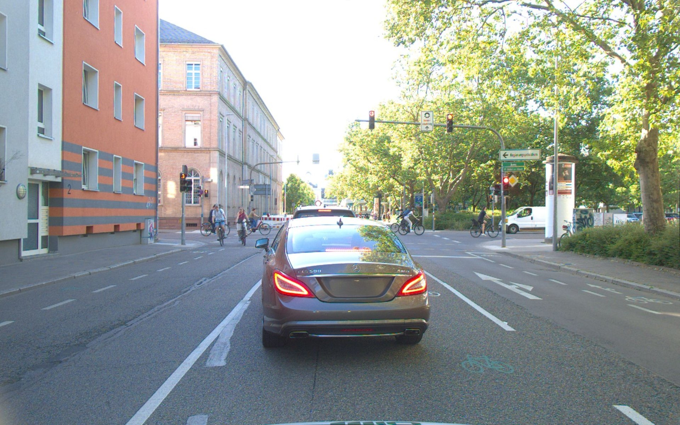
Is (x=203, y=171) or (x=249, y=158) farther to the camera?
(x=249, y=158)

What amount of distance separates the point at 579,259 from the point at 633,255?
187 cm

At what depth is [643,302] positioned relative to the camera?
34.4ft

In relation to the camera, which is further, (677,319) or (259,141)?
(259,141)

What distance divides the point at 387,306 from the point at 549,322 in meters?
3.69

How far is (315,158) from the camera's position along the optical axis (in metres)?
48.0

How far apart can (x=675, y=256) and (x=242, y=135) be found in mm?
45976

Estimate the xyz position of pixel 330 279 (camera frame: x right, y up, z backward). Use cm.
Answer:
(-14, -67, -569)

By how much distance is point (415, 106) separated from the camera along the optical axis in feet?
160

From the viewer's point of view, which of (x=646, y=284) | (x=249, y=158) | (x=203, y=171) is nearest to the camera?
(x=646, y=284)

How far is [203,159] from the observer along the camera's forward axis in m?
44.1

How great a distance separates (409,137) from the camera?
156 ft

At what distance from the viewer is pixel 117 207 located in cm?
2223

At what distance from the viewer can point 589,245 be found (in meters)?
20.3

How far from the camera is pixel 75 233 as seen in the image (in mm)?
18564

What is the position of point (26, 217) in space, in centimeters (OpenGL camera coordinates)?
(-868, -21, -1553)

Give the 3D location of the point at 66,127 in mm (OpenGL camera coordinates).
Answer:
(-8776, 2453, -18006)

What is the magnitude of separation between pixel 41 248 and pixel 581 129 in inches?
1651

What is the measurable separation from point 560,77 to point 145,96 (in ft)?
56.9

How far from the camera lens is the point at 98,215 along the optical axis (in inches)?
805

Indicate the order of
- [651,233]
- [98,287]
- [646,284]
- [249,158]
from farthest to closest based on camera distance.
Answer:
1. [249,158]
2. [651,233]
3. [646,284]
4. [98,287]

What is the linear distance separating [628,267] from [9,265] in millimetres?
16601

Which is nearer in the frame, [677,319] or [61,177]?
[677,319]
